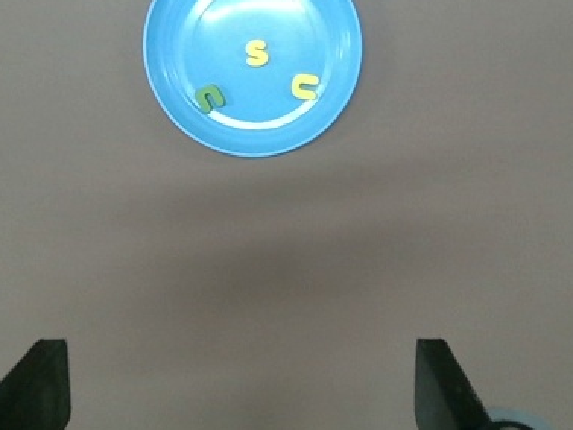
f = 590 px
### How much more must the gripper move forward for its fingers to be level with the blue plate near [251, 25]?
around 393 mm

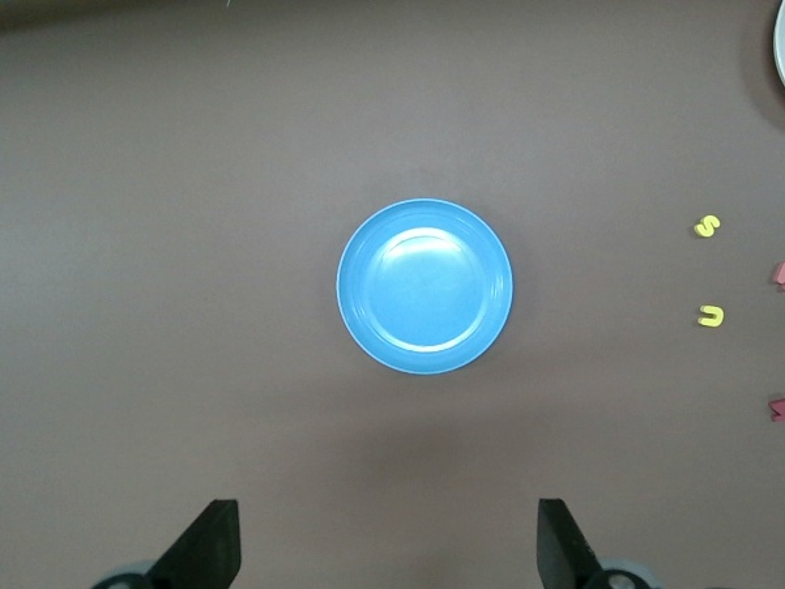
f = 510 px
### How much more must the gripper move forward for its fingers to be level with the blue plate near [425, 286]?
around 428 mm

